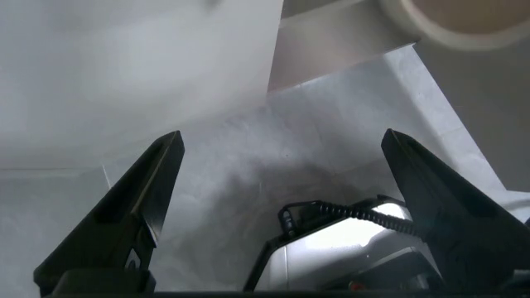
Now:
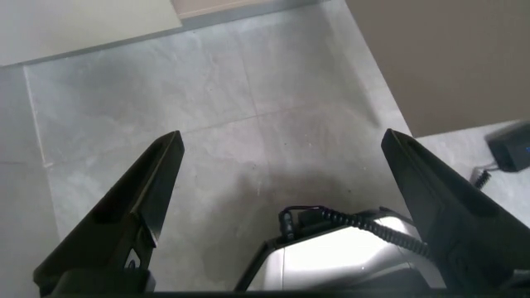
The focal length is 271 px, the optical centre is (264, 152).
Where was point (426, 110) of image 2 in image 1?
[526, 166]
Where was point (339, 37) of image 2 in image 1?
[406, 83]
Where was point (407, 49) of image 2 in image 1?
[505, 112]
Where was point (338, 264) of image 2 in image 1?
out of view
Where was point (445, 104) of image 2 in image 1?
out of view
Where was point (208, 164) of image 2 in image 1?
hidden
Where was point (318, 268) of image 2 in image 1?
out of view
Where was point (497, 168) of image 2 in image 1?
out of view
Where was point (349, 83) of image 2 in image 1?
[421, 127]
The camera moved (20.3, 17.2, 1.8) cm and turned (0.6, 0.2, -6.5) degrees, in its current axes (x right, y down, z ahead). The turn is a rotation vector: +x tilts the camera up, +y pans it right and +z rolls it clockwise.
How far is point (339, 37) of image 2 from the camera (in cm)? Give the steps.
Match in image 1: (406, 83)
Lens distortion: small
Corrected for the turn = (406, 83) rotated by (-0.6, -0.2, 6.5) degrees = (411, 103)
Parallax in x = 411 − 339 = 72 px
Pixels from centre = 411 − 264 = 147 px
Depth = (focal length × move right − pixels from centre × move ahead) / parallax = (271 × 20.3 − 147 × 1.8) / 72 = (5501.3 − 264.6) / 72 = 5236.7 / 72 = 72.7 cm
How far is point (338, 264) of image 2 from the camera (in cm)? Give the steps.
Match in image 1: out of view, so can't triangulate
Depth by eye ≈ 44.8 cm
